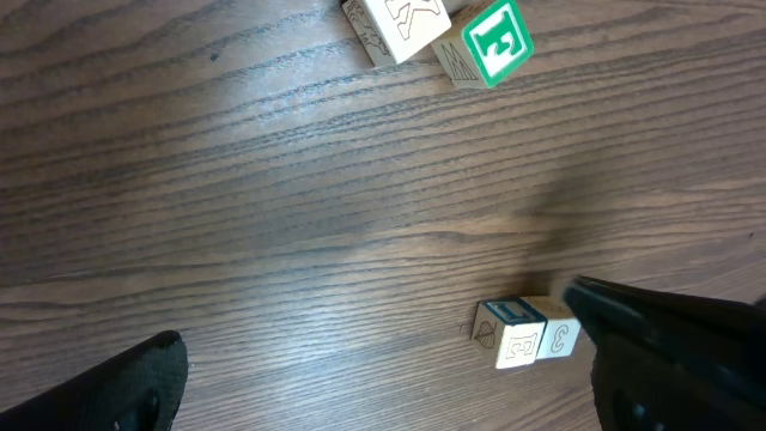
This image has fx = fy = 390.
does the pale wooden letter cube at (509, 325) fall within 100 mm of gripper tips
no
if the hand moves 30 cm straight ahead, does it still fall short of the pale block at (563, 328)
no
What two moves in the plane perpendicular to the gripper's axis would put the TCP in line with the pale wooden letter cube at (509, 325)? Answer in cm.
right 7.4 / down 8.6
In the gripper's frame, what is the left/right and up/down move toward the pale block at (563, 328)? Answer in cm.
right 11.4 / down 9.9
